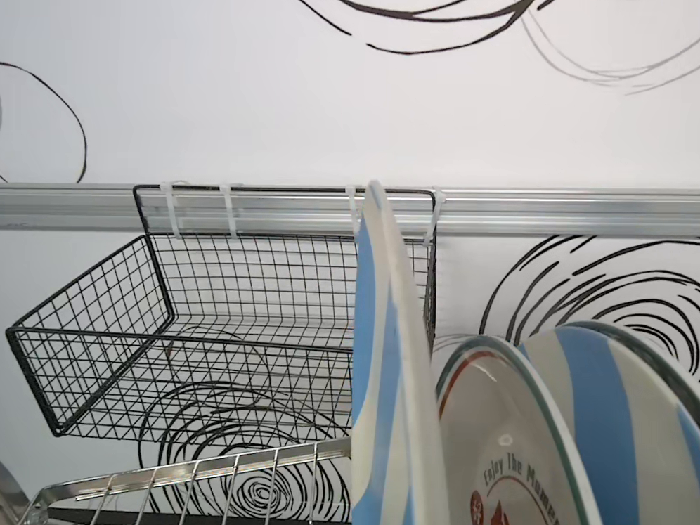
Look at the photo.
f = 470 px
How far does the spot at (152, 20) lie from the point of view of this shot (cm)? 42.7
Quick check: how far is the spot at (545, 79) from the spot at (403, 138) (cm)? 12.4
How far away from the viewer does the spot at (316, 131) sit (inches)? 16.9
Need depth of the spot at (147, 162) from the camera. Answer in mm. 484
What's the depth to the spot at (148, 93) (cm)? 45.5
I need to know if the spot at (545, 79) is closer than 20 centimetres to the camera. no
